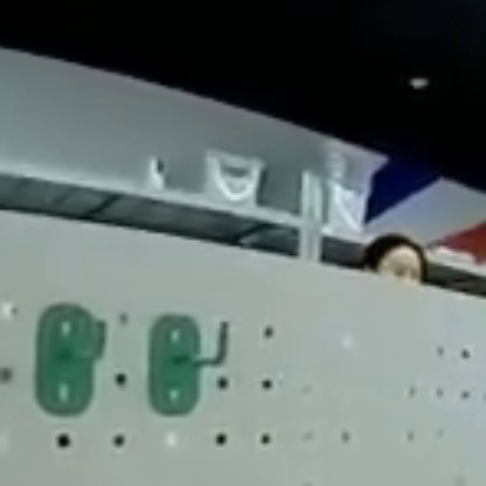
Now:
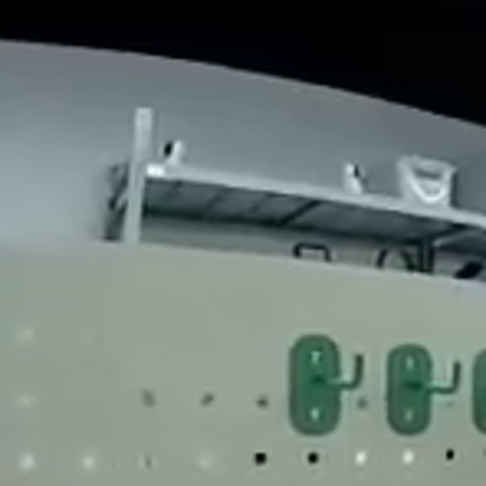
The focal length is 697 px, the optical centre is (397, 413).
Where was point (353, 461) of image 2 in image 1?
out of view
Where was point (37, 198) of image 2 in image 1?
out of view
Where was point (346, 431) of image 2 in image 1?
out of view
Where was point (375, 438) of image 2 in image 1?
[16, 414]
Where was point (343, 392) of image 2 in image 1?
out of view
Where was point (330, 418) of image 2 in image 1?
out of view
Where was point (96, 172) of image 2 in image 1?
out of view
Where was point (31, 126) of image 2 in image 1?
out of view
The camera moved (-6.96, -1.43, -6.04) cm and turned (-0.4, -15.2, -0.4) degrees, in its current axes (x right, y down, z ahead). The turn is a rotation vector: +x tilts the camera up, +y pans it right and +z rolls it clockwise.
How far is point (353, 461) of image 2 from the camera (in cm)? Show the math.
Match in image 1: out of view, so can't triangulate
Depth by eye: about 32.7 cm
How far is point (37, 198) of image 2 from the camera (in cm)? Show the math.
Match in image 1: out of view, so can't triangulate
Depth by eye: about 239.8 cm
